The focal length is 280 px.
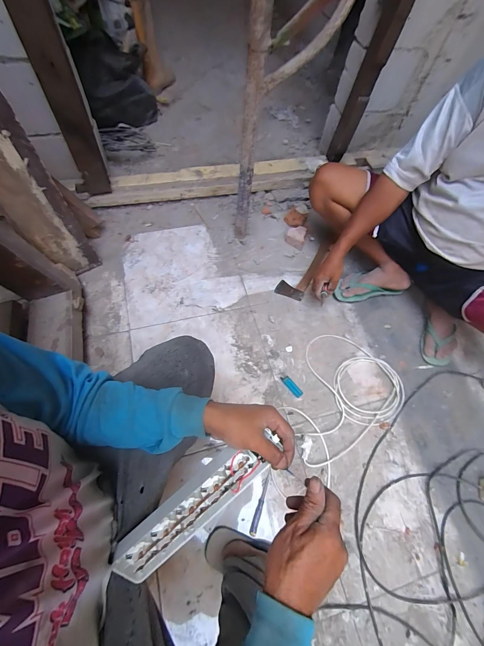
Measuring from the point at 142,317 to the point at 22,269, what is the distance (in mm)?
329

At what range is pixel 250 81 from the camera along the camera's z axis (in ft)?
2.08

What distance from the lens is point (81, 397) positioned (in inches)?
15.50

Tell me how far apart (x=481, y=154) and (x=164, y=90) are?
1469 millimetres

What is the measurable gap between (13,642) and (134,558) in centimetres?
19.6

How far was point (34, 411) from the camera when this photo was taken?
32.8 centimetres

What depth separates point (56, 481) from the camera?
12.19 inches

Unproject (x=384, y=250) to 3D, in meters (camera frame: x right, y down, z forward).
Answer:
(0.446, -0.226, 0.896)

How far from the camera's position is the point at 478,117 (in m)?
0.63

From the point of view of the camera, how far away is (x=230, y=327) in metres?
0.92

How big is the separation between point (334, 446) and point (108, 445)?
600mm

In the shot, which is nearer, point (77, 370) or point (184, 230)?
point (77, 370)

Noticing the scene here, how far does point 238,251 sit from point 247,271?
92 millimetres

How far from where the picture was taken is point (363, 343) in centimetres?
92.5

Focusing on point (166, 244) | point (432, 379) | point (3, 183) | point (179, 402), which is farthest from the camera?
point (166, 244)

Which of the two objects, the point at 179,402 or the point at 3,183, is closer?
the point at 179,402

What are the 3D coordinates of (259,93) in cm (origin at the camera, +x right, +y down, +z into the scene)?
(4.1, -53.7, 66.8)

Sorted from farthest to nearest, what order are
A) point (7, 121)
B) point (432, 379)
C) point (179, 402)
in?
point (432, 379) → point (7, 121) → point (179, 402)

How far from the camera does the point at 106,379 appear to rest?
0.43 meters

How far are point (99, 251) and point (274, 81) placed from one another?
73.6cm

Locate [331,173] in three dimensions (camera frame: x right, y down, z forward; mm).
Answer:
(265, -444, 848)

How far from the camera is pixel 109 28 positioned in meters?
1.41

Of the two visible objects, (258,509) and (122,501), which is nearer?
(122,501)
